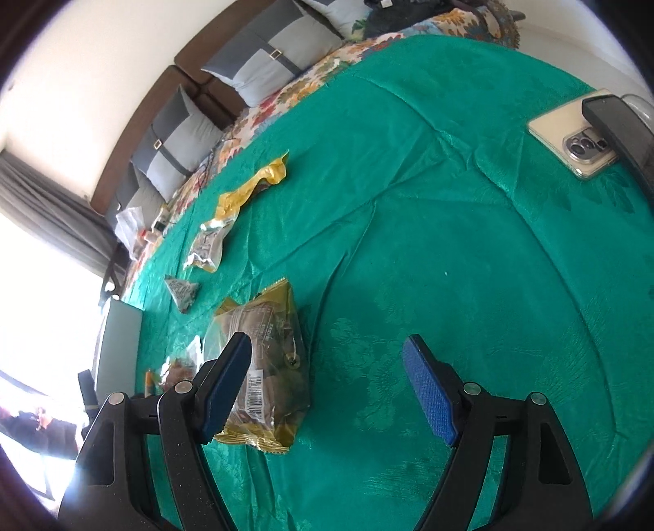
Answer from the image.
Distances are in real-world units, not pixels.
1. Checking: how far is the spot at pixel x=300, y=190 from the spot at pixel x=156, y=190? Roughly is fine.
The vector from the spot at pixel x=300, y=190 to the spot at pixel x=156, y=190 has a length of 1482 mm.
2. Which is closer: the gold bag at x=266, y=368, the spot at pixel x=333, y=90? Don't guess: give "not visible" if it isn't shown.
Between the gold bag at x=266, y=368 and the spot at pixel x=333, y=90, the one more in the foreground is the gold bag at x=266, y=368.
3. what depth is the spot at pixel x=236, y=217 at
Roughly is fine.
Seen from the camera, the spot at pixel x=236, y=217 lies at a depth of 327 mm.
